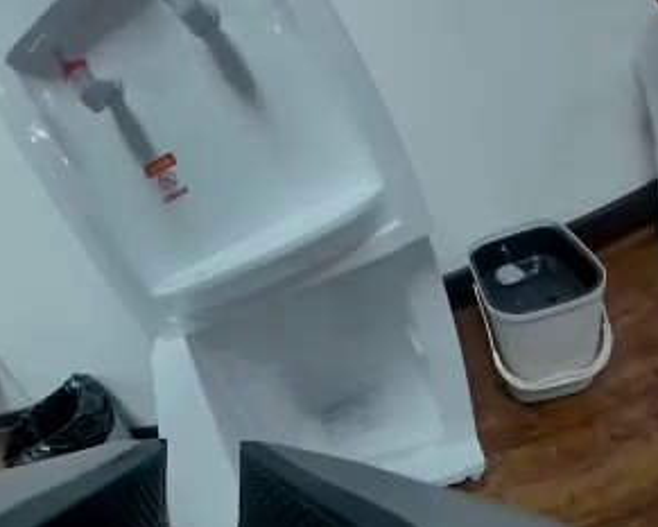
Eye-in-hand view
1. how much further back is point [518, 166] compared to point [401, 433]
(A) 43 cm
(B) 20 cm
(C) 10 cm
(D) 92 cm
(B) 20 cm
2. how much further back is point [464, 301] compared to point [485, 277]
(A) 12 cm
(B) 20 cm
(A) 12 cm
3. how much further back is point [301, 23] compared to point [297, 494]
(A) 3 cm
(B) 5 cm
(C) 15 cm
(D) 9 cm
(C) 15 cm
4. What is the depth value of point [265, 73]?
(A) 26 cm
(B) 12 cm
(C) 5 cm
(A) 26 cm
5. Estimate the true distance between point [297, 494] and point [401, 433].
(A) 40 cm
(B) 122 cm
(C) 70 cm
(A) 40 cm
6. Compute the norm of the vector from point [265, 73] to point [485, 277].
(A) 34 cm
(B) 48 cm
(B) 48 cm
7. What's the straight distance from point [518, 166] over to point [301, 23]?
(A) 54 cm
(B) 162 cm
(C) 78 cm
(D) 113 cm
(A) 54 cm
